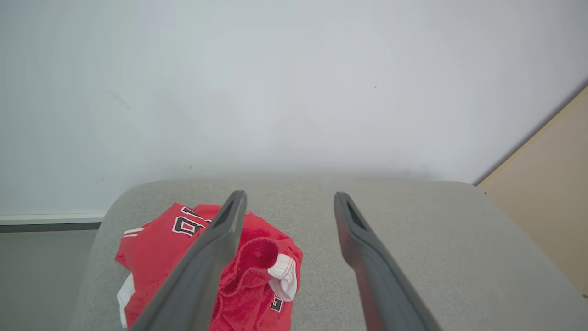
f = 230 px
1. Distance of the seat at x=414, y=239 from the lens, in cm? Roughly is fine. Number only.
46
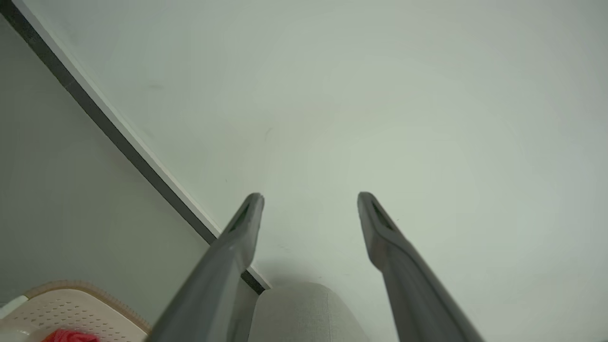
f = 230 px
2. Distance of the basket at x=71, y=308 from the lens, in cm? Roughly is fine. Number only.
31
